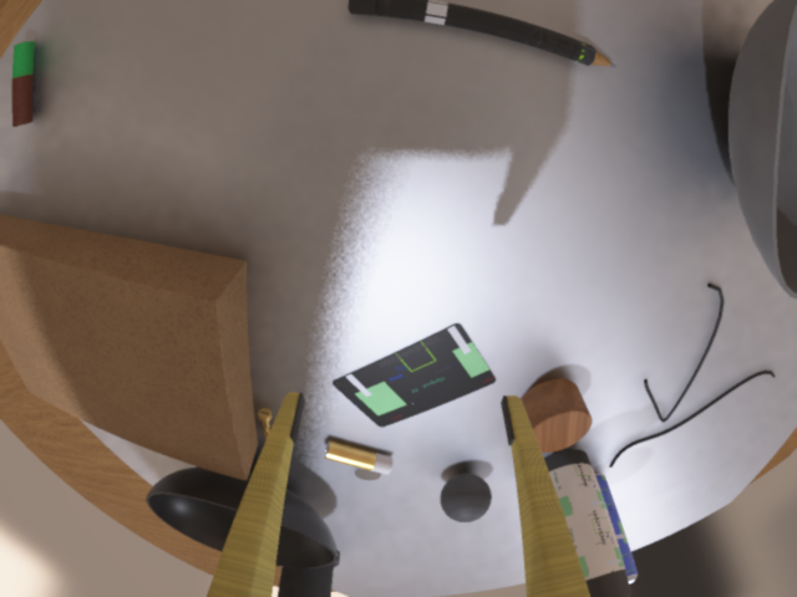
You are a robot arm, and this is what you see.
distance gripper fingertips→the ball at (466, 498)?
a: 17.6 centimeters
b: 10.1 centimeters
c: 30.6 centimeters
a: 17.6 centimeters
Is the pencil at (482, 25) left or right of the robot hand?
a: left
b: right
b: right
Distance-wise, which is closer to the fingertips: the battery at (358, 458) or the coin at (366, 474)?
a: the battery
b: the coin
a: the battery
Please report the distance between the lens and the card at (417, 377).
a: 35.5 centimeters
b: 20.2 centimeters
b: 20.2 centimeters
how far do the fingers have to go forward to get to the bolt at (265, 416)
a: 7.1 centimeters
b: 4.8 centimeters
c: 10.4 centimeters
b: 4.8 centimeters
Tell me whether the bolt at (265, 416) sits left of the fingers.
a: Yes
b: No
a: Yes
